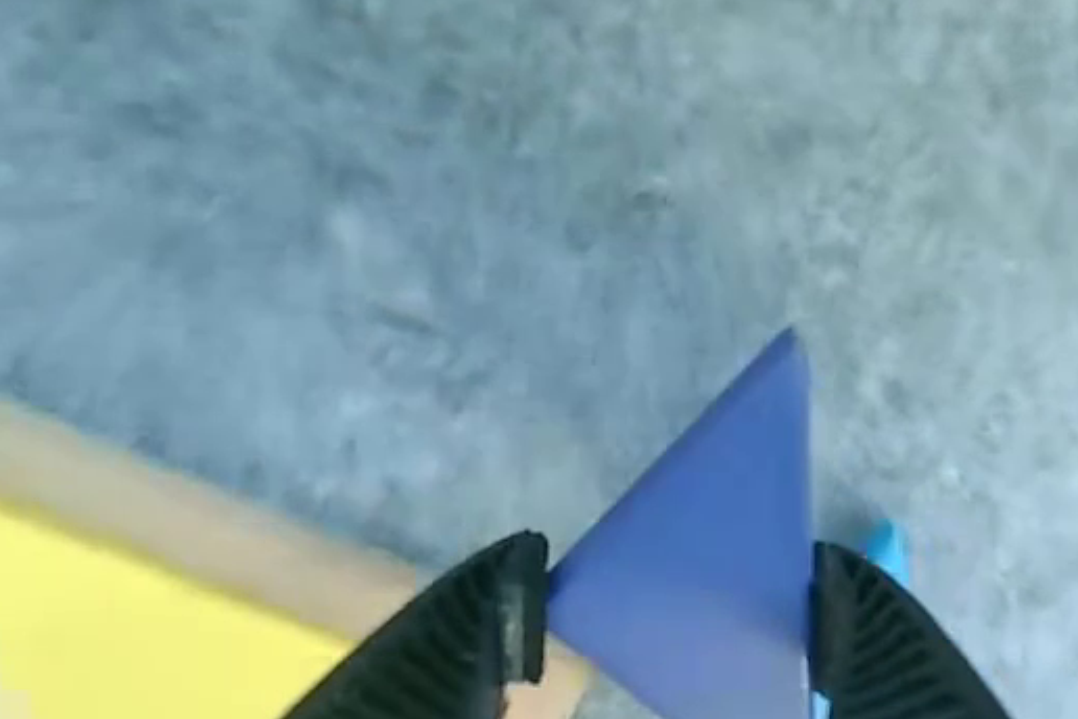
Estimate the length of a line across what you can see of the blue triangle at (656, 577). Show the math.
True size ≈ 3.1 cm
Endpoints: (552, 578), (809, 576)
Apparent size = √((809 − 552)² + (578 − 576)²) = 257 px
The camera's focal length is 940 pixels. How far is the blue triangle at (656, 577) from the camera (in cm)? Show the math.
Depth = focal length × true size / apparent size = 940 × 3.1 / 257 = 11.3 cm
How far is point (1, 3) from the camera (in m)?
0.127
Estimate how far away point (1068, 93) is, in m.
0.131
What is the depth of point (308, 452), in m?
0.145
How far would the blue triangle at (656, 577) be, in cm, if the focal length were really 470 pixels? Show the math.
Depth = focal length × true size / apparent size = 470 × 3.1 / 257 = 5.7 cm
